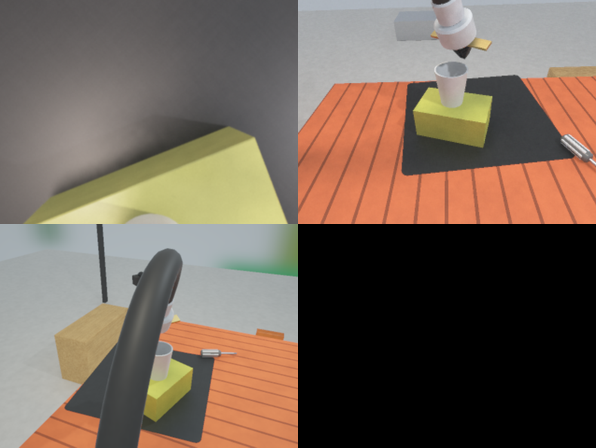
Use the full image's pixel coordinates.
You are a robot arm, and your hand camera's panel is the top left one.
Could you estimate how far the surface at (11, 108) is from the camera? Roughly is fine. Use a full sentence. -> Seen from the camera, the surface at (11, 108) lies at a depth of 29 centimeters.
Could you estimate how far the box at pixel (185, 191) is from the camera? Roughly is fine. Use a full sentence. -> Seen from the camera, the box at pixel (185, 191) lies at a depth of 21 centimeters.
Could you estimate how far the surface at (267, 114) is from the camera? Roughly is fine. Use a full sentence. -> Seen from the camera, the surface at (267, 114) lies at a depth of 28 centimeters.
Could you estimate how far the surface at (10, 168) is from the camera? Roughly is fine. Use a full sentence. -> Seen from the camera, the surface at (10, 168) lies at a depth of 29 centimeters.
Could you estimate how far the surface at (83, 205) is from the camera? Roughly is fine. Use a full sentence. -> Seen from the camera, the surface at (83, 205) lies at a depth of 21 centimeters.
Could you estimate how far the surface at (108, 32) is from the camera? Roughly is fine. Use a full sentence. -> Seen from the camera, the surface at (108, 32) lies at a depth of 28 centimeters.
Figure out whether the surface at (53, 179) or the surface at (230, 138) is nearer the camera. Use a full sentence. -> Of the surface at (53, 179) and the surface at (230, 138), the one nearer the lens is the surface at (230, 138).
